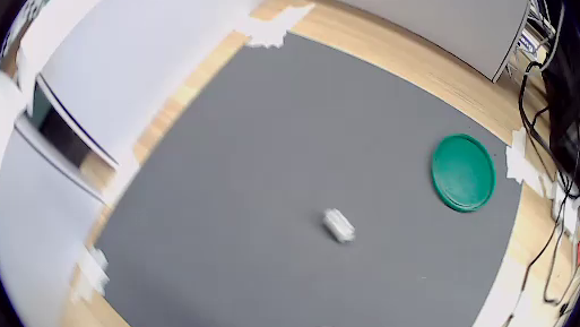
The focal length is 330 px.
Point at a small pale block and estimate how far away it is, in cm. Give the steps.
Pixel: (339, 223)
Endpoints: (324, 210), (351, 240)
Apparent span = √((351 − 324)² + (240 − 210)²) = 40 px
True span ≈ 3.3 cm
Depth = focal length × true span ÷ apparent span = 330 × 3.3 ÷ 40 = 27.2 cm
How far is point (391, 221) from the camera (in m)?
0.273
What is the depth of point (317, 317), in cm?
24.0
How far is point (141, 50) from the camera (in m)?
0.257
